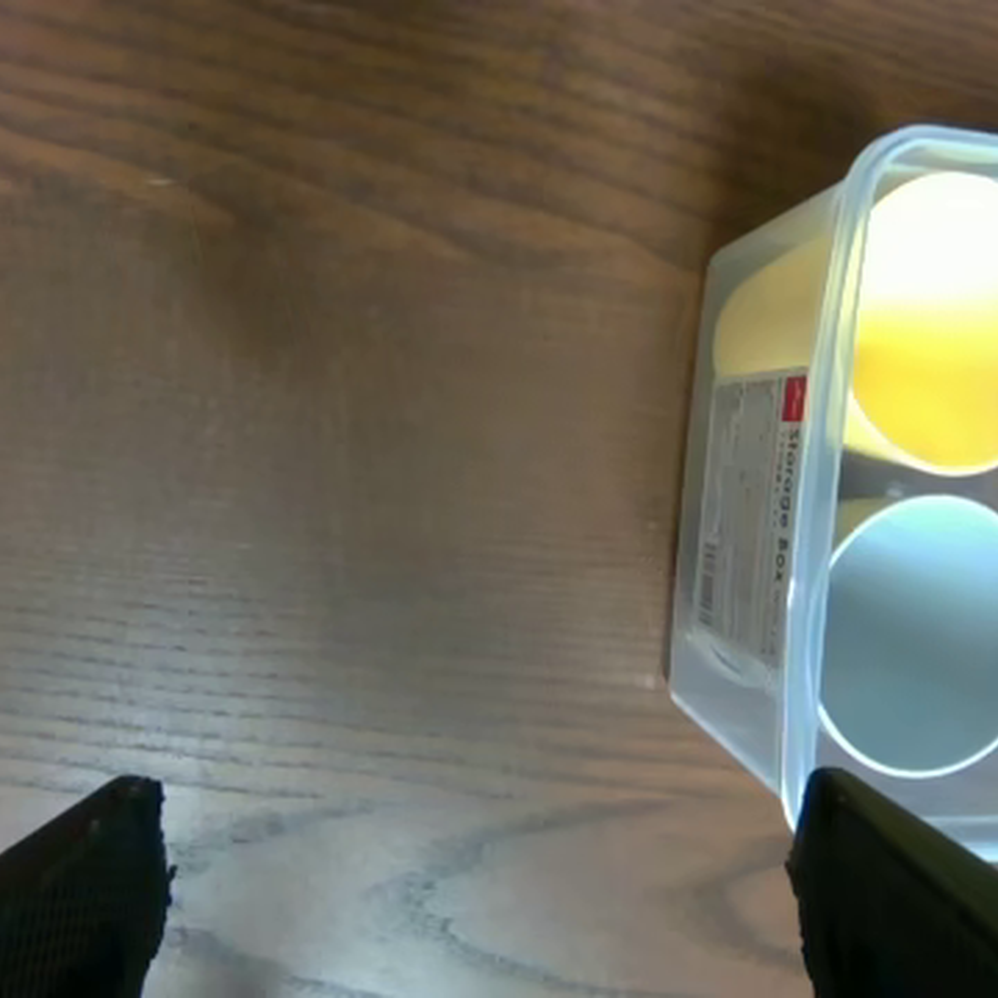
Robot self-check: advance 5.4 cm in gripper direction; still short of the container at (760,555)? Answer: yes
What planar nudge makes the fingers point straight at the yellow cup? A rough figure will do. Answer: 14 cm right and 1 cm up
Give me the side offset to the container, measured from the fingertips. A rough figure will do. Answer: 7 cm right
With 30 cm more along my pointing direction, would I still be short of the yellow cup? Answer: no
